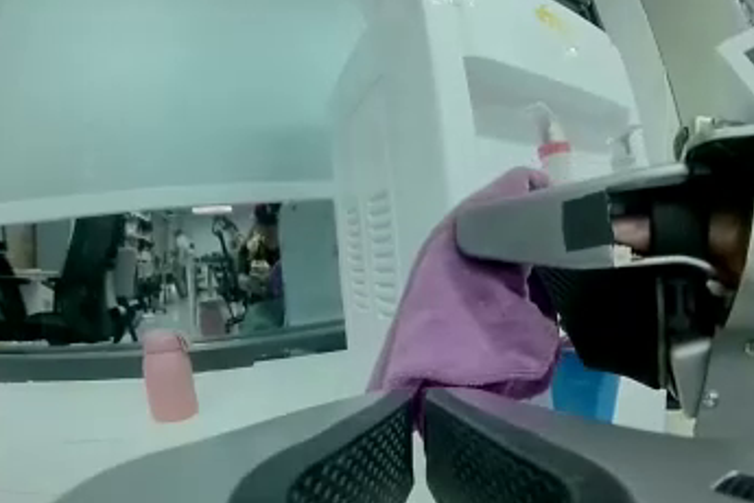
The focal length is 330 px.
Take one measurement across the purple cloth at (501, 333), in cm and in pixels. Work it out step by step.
Physical size ≈ 7.0 cm
Opposite edges: (404, 296), (557, 354)
Apparent size = √((557 − 404)² + (354 − 296)²) = 164 px
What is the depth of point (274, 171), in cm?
79.2
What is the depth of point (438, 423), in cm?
7.6
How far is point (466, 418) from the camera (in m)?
0.067
